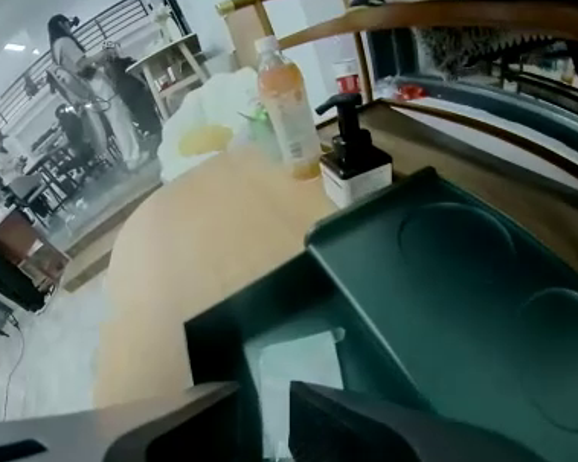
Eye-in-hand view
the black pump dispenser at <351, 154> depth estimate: 26.8 centimetres
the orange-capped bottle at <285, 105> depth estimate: 31.8 centimetres
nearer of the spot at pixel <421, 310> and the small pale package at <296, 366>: the spot at pixel <421, 310>
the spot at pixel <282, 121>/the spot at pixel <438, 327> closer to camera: the spot at pixel <438, 327>
